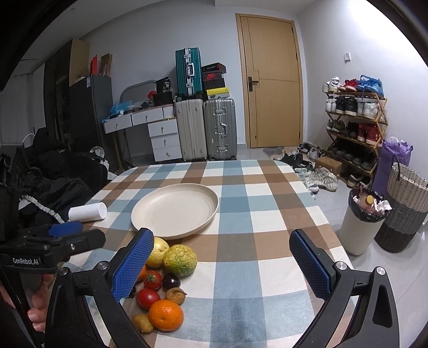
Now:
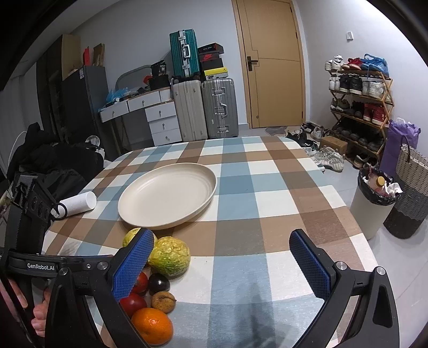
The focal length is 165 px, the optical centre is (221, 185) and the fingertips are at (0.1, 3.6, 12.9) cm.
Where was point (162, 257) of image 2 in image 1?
[176, 259]
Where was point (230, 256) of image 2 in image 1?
[230, 262]
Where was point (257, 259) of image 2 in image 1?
[251, 264]
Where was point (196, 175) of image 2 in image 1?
[200, 194]
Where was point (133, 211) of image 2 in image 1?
[145, 223]
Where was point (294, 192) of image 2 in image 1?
[284, 211]
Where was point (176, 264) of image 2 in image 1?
[187, 264]
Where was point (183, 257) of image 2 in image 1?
[192, 259]
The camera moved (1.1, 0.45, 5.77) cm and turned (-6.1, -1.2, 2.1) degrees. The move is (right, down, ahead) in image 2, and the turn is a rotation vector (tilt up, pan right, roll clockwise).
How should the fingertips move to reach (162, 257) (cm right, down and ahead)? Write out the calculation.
Match in image 1: (176, 259)
Lens distortion: too large to triangulate
Depth ~ 16.5 cm
Right of the camera ~ -6.7 cm
Down from the camera ~ 8.2 cm
From the fingertips = (right, down, depth) - fingertips = (-6.7, 8.2, 16.5) - (0.1, 3.6, 12.9) = (-6.8, 4.6, 3.6) cm
Would closing now pinch that exact spot? no
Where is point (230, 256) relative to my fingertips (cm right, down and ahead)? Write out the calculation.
Match in image 1: (230, 262)
Lens distortion: too large to triangulate
Depth ~ 20.2 cm
Right of the camera ~ 1.2 cm
Down from the camera ~ 9.3 cm
From the fingertips = (right, down, depth) - fingertips = (1.2, 9.3, 20.2) - (0.1, 3.6, 12.9) = (1.1, 5.7, 7.3) cm
Would closing now pinch that exact spot? no
